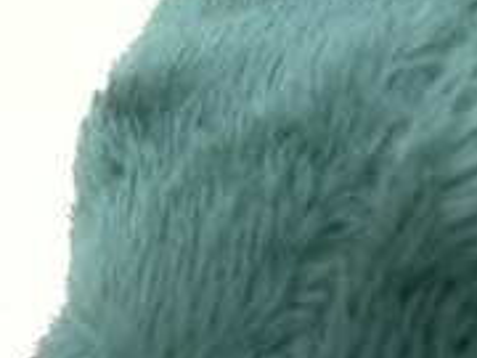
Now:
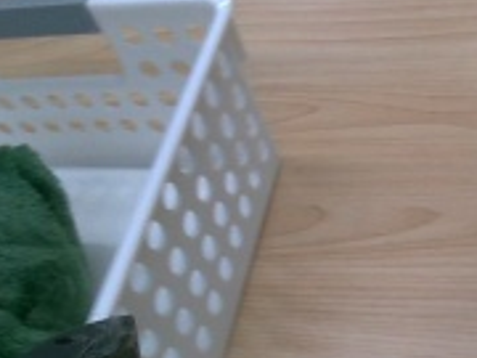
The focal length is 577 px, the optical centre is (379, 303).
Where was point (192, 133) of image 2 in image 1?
out of view
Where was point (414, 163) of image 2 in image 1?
out of view
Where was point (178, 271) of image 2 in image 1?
out of view
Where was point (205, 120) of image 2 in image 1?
out of view
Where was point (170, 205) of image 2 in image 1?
out of view
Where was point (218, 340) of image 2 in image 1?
out of view
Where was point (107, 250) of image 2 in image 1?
out of view
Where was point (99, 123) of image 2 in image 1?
out of view
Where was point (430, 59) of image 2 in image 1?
out of view
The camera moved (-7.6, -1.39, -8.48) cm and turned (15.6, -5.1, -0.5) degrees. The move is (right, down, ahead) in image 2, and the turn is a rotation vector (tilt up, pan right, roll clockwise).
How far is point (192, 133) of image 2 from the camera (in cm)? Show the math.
Same point in image 1: out of view, so can't triangulate
Depth: about 19.5 cm
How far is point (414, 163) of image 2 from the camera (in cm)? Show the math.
Same point in image 1: out of view, so can't triangulate
Depth: about 26.3 cm
